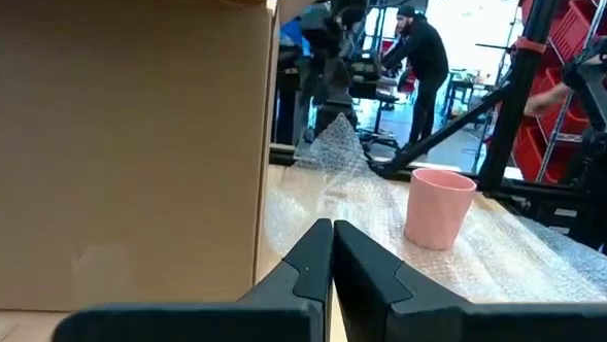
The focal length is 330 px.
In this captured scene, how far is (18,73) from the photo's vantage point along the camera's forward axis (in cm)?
22.1

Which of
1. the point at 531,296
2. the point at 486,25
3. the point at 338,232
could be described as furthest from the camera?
the point at 486,25

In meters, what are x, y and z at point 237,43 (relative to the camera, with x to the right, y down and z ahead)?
(-0.045, -0.087, 0.228)

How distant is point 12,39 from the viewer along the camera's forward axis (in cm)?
21.4

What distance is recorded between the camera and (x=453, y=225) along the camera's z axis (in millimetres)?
473

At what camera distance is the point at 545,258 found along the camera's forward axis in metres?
0.488

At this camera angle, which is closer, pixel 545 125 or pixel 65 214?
pixel 65 214

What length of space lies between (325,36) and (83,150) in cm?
40.2

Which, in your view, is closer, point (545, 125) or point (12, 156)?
point (12, 156)

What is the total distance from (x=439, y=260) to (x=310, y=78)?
0.348 meters

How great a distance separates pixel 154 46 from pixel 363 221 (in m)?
0.404

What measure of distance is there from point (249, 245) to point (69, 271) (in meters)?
0.152

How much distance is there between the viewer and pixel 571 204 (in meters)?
0.774

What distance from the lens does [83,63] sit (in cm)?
22.3

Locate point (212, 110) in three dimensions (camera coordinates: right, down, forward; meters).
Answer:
(-0.065, -0.043, 0.240)

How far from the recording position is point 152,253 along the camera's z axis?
272mm

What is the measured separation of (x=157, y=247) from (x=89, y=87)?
0.130 meters

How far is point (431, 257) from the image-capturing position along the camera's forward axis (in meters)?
0.456

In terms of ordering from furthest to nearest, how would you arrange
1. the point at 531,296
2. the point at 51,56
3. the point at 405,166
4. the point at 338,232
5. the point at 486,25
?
the point at 486,25
the point at 405,166
the point at 531,296
the point at 51,56
the point at 338,232

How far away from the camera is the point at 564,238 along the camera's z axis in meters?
0.559

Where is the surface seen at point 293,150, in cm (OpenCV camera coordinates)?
(-2.4, -4.7, 78.7)

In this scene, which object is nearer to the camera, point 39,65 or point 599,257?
point 39,65

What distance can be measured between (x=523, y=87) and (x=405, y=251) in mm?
454
